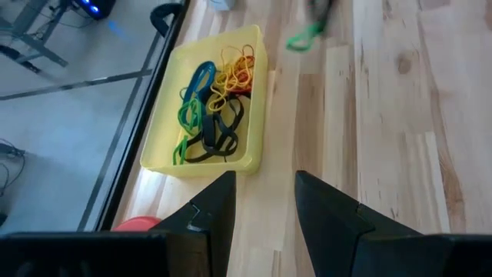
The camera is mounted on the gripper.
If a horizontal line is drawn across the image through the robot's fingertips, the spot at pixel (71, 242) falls below it.
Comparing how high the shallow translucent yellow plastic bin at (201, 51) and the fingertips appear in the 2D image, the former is higher.
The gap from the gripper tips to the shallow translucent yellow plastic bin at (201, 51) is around 43.7cm.
